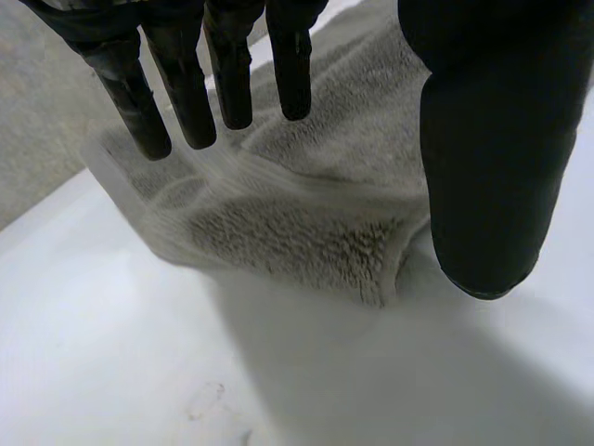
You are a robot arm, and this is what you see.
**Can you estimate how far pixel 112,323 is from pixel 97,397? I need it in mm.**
Just about 47 mm.

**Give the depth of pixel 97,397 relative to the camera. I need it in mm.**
Approximately 173 mm.

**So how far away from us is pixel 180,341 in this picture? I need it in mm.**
172 mm from the camera.

